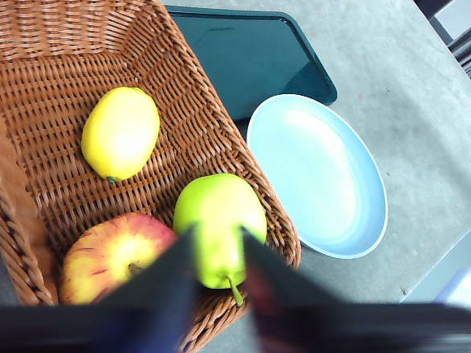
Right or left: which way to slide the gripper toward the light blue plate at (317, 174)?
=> right
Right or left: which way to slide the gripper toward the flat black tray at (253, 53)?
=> right
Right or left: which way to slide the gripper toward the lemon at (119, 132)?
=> left
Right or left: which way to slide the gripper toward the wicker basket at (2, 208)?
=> left
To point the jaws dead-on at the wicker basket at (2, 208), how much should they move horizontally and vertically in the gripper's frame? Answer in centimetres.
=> 12.1 to the left and 2.7 down
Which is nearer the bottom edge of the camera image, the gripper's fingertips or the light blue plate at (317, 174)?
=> the gripper's fingertips
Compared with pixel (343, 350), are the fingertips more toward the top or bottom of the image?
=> top
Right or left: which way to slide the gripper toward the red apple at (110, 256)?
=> left
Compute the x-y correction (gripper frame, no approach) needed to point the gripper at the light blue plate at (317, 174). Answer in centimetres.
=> 11.8 to the right and 10.1 down
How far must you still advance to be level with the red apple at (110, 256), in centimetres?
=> 7.3
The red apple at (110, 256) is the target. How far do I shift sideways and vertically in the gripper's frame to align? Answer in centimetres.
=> 6.2 to the left and 5.5 down
